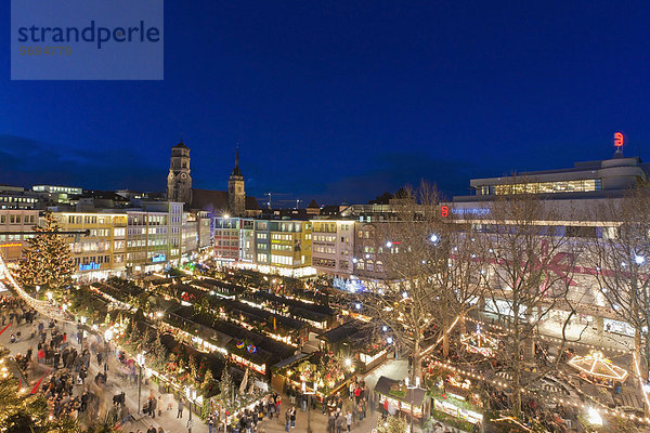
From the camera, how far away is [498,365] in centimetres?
2102

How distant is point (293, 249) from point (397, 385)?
33593 mm

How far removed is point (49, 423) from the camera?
532 centimetres

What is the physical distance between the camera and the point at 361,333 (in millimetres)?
23047

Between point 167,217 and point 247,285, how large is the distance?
76.7ft

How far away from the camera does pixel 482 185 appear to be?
4366 centimetres

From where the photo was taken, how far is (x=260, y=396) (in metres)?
16.7

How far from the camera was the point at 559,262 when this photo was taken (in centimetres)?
2469

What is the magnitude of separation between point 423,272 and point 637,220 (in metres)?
12.8

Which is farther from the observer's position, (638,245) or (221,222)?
(221,222)

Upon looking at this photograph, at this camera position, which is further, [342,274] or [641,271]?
[342,274]

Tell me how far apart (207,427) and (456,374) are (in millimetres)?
14540

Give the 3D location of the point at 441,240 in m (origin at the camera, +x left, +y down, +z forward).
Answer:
(-8.58, 1.80, 22.88)

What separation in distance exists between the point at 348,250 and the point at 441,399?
102ft

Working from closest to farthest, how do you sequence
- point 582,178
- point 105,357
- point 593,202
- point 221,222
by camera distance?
point 105,357
point 593,202
point 582,178
point 221,222

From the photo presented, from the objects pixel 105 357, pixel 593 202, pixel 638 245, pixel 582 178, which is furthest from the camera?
pixel 582 178

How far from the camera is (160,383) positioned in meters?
18.3

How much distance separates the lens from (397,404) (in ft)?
52.8

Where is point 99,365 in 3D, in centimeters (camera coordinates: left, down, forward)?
(1520, 1002, 2089)

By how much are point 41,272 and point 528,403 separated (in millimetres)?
42531

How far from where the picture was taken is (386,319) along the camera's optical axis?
1973 centimetres

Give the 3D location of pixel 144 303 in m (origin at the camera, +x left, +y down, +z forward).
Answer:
(16.45, 7.95, 28.31)
